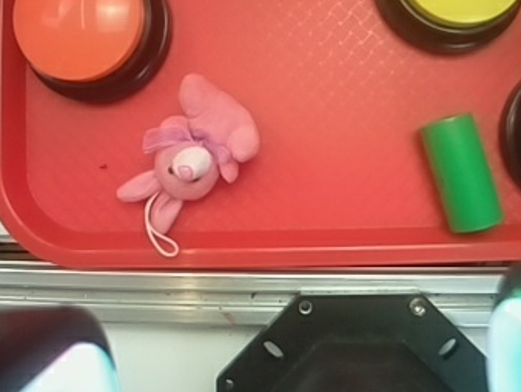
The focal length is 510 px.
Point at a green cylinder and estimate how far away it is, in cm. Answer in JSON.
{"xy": [461, 175], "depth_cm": 27.8}
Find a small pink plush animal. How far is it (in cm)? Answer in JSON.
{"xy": [190, 156], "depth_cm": 26.3}
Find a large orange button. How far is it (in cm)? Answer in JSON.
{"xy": [85, 22], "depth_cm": 26.3}
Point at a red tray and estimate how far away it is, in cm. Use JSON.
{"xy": [309, 43], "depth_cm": 30.0}
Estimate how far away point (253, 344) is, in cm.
26.9
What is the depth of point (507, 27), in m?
0.300
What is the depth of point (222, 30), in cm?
29.9
